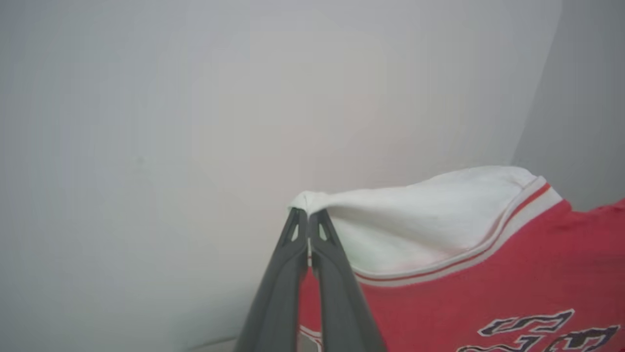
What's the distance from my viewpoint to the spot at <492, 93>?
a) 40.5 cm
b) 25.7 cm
a)
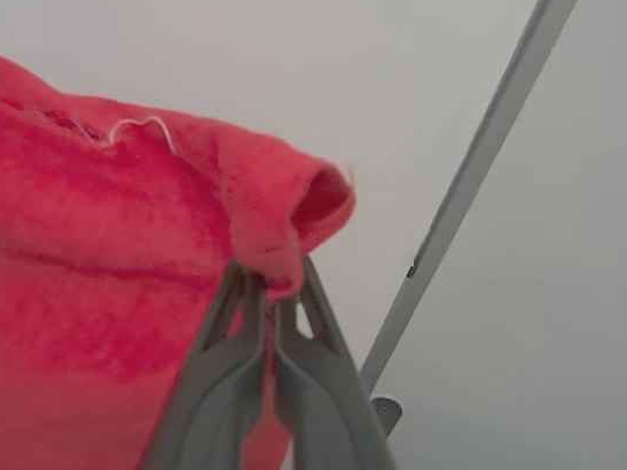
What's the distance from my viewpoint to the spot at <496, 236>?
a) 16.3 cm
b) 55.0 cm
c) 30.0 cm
b)
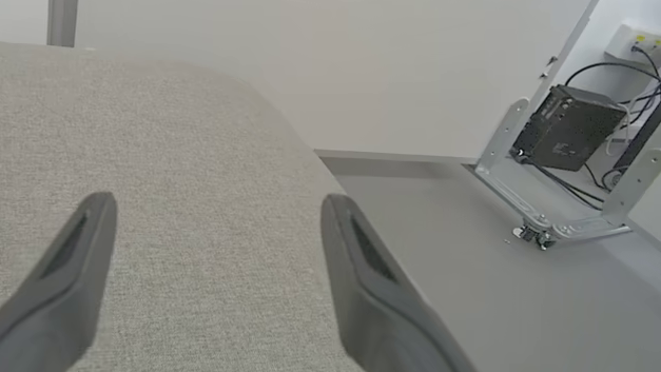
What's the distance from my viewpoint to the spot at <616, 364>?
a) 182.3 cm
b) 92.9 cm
b)
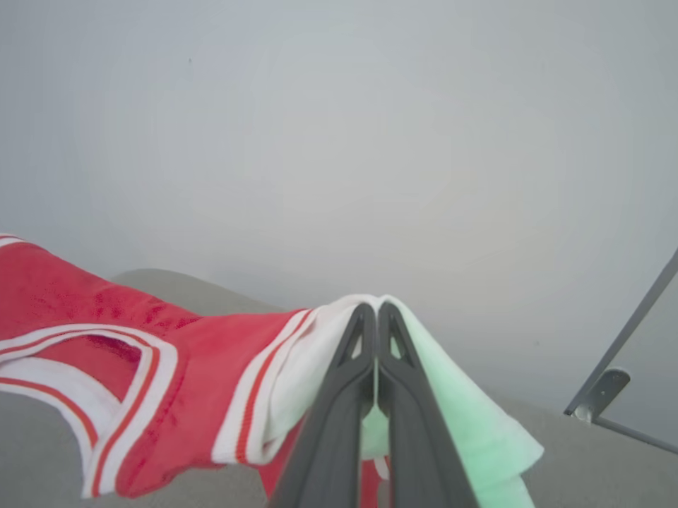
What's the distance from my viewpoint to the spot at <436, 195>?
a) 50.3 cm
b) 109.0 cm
a)
